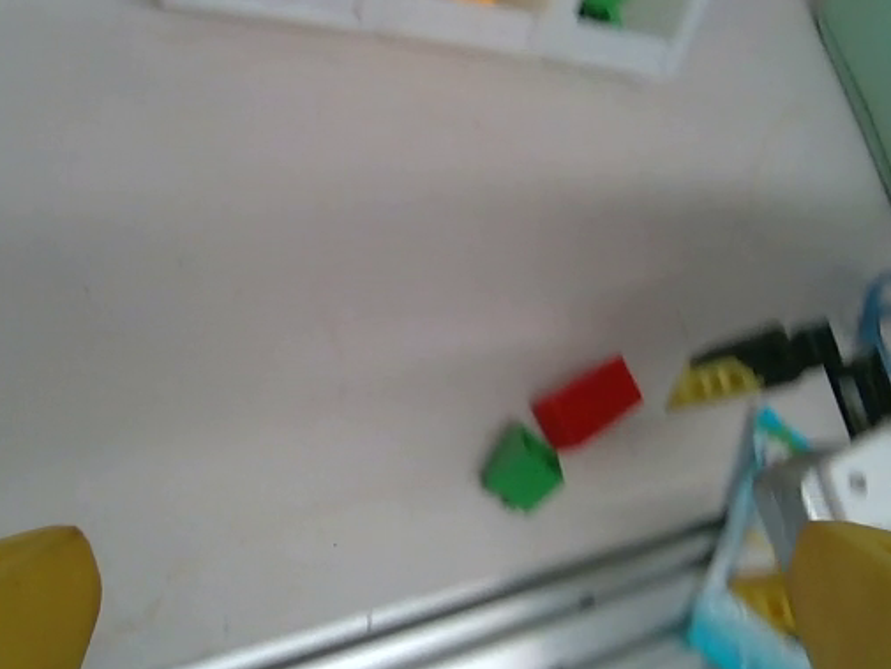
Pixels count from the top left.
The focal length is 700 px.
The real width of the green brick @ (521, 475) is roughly four centimetres.
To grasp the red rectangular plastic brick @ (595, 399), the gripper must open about three centimetres.
